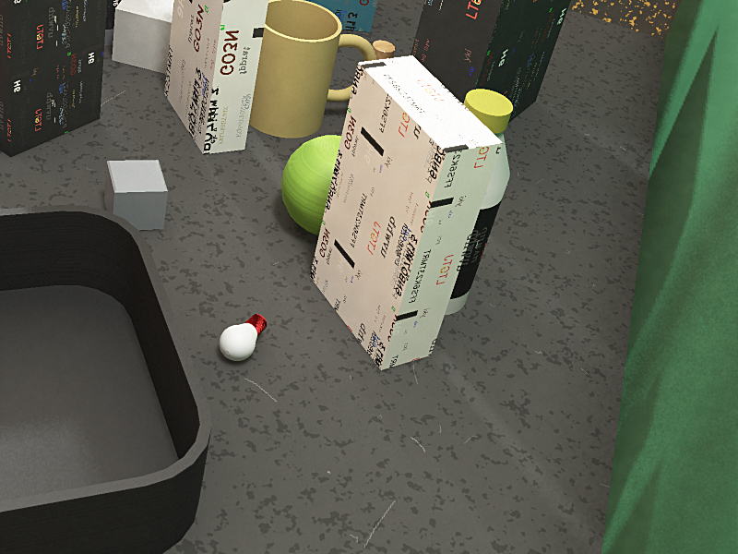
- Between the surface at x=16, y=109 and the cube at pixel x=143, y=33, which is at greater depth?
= cube at pixel x=143, y=33
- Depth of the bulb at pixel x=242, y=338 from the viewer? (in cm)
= 67.9
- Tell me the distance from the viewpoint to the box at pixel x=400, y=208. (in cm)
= 65.4
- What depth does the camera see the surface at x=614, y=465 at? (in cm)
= 68.3
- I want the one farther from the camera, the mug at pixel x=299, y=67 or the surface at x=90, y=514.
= mug at pixel x=299, y=67
